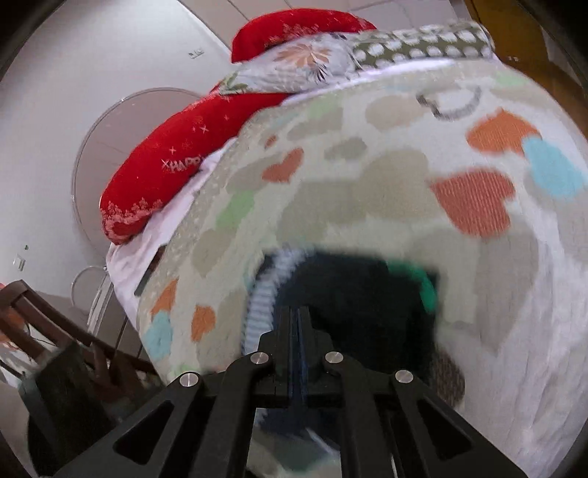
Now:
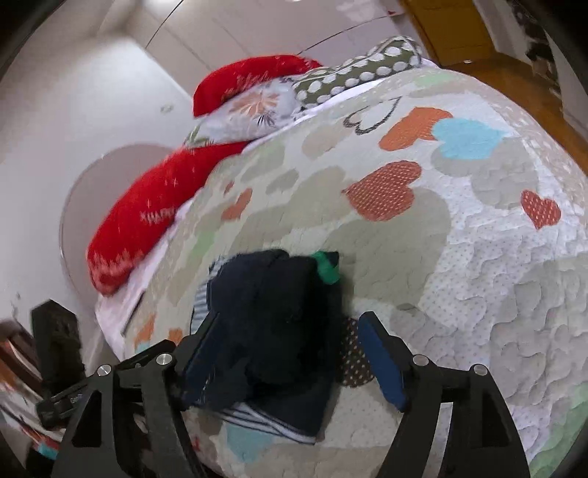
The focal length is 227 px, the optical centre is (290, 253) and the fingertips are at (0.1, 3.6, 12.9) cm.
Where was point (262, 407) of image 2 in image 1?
[332, 437]
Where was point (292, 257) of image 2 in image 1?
[393, 274]
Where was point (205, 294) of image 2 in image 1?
[271, 289]
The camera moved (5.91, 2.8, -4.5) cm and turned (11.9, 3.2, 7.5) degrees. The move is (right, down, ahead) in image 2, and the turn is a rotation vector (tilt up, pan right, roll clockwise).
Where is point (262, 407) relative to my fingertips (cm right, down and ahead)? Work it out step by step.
Same point in image 1: (332, 437)
Lens distortion: too large to triangulate
Estimated depth ~ 12.0 cm
Right of the camera ~ -1.8 cm
Down from the camera ~ 9.9 cm
Offset = (right, down, depth) - fingertips = (-1.8, 9.9, 12.0) - (0.1, 3.6, 12.9) = (-1.9, 6.3, -0.9) cm
Between the fingers? no
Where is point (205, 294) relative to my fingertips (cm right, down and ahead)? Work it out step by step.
Same point in image 1: (271, 289)
Lens distortion: too large to triangulate
Estimated depth ~ 18.6 cm
Right of the camera ~ -7.4 cm
Down from the camera ~ 3.6 cm
Offset = (right, down, depth) - fingertips = (-7.4, 3.6, 18.6) - (0.1, 3.6, 12.9) = (-7.5, 0.0, 5.7) cm
Between the fingers? no
